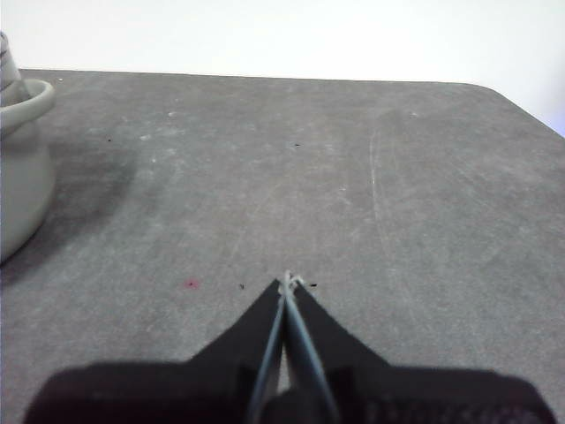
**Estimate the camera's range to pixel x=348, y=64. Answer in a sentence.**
The camera sees pixel x=348, y=64 at a depth of 71.4 centimetres.

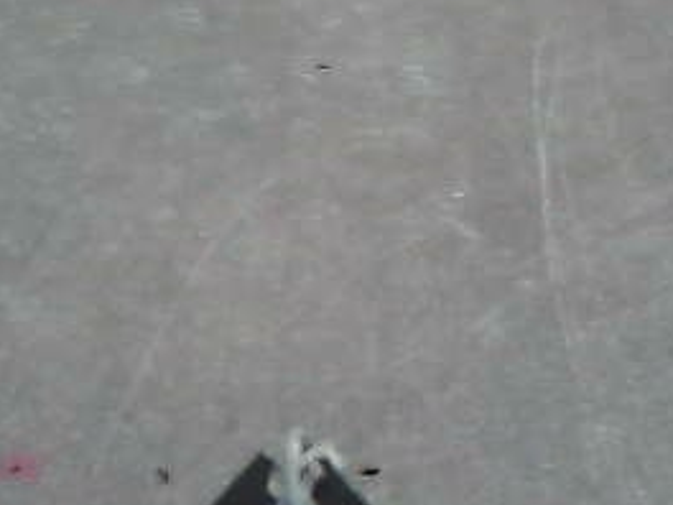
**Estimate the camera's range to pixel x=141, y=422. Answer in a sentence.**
The camera sees pixel x=141, y=422 at a depth of 30.4 centimetres.

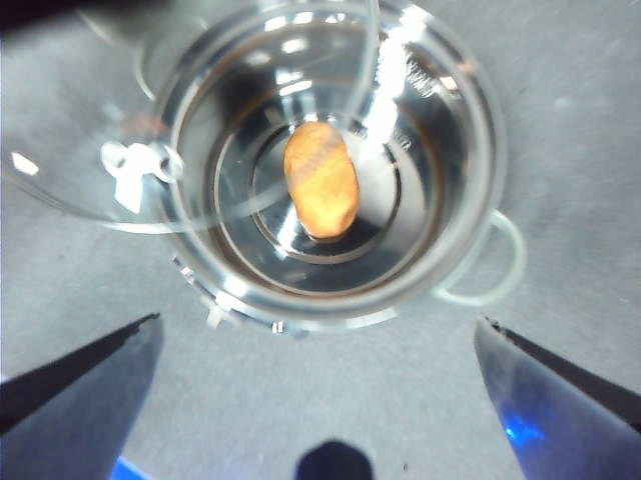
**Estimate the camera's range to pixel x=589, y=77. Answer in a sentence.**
The camera sees pixel x=589, y=77 at a depth of 45.5 centimetres.

